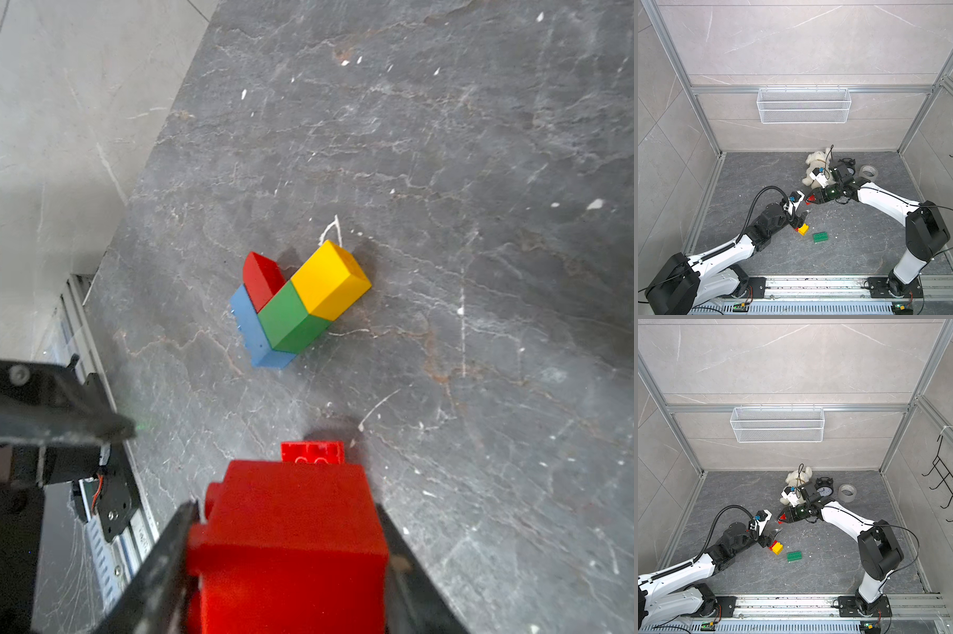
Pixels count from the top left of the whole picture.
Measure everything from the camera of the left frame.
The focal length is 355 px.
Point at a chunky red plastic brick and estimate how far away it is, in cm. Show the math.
Pixel: (287, 510)
Opposite edges: (188, 537), (386, 537)
Span in the image = 386 - 188 = 198 px
Real span ≈ 4.5 cm
Depth = focal length × real span / span in the image = 355 × 4.5 / 198 = 8.1 cm
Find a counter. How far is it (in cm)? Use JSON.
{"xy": [514, 329], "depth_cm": 19.1}
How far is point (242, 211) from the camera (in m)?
0.350
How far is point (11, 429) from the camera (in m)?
0.098
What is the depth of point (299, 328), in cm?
25.0
